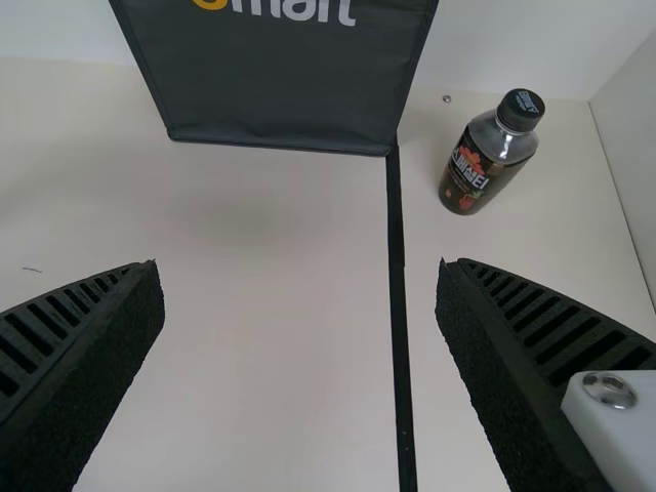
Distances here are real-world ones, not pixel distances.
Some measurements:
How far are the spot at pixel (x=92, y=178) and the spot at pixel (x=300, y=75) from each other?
I get 29 centimetres.
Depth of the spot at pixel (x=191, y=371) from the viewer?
41 centimetres.
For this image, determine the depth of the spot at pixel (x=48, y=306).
I'd estimate 8 centimetres.
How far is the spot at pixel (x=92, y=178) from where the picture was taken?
That's 49 centimetres.
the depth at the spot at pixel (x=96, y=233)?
It's roughly 46 centimetres from the lens.
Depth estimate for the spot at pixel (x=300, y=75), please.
Somewhere near 43 centimetres.
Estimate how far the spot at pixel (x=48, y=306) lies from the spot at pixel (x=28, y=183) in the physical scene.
They're about 51 centimetres apart.
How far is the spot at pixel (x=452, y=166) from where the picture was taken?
Approximately 46 centimetres.
